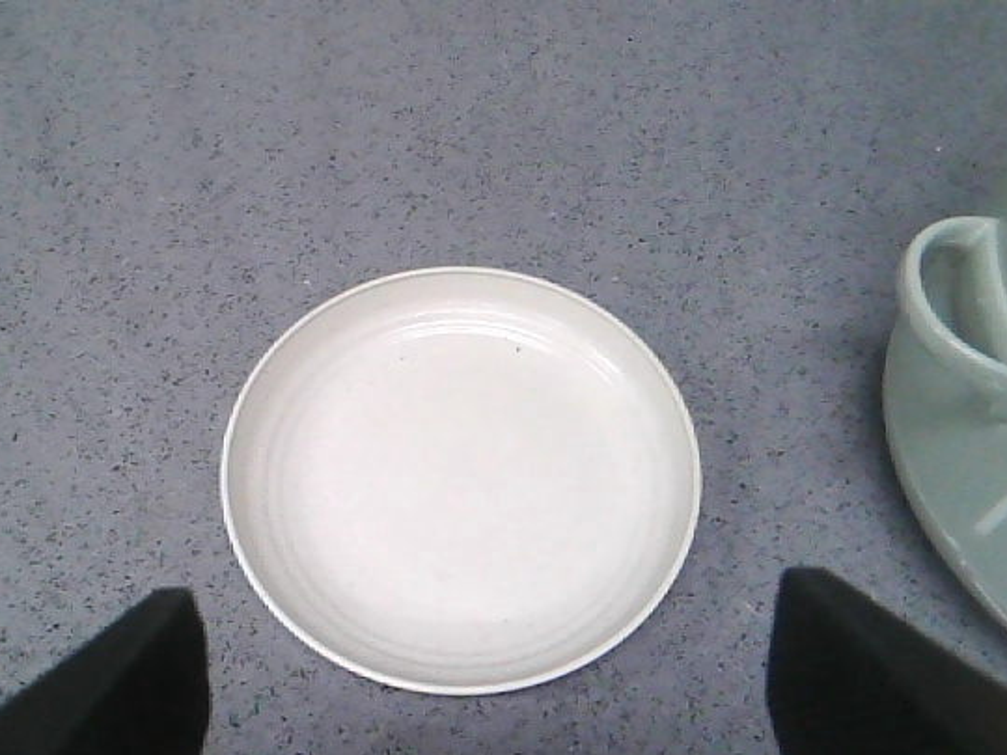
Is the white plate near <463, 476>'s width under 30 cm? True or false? true
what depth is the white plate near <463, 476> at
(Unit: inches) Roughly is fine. 16
